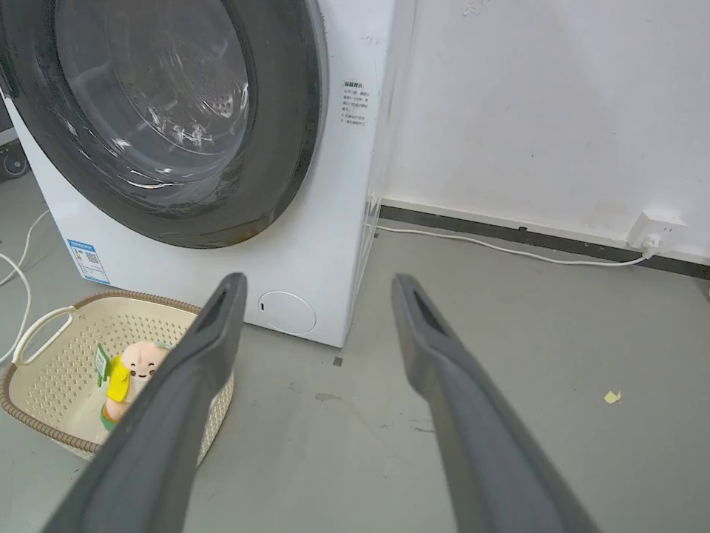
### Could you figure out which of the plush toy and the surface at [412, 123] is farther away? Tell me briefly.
The surface at [412, 123] is more distant.

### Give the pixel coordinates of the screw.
There isn't a screw in this view.

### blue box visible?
no

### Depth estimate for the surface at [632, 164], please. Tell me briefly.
Roughly 35.8 in.

